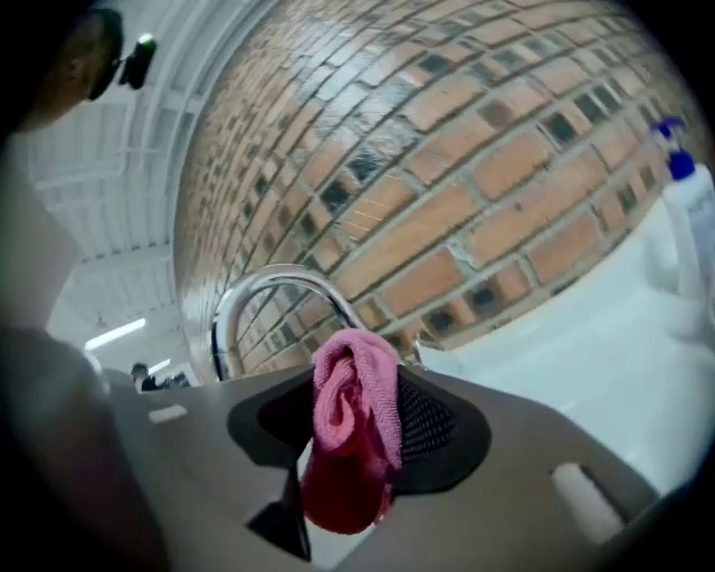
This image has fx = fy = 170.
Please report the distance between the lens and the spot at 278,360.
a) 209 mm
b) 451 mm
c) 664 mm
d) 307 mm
b)
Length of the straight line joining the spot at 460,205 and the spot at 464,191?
17 mm
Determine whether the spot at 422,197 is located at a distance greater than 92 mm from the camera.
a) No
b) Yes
b)
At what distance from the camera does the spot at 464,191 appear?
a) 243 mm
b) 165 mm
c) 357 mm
b)
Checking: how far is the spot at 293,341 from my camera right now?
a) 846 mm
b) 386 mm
b)
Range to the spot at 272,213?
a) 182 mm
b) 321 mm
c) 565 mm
b)
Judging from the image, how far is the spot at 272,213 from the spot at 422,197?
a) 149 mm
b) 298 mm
b)
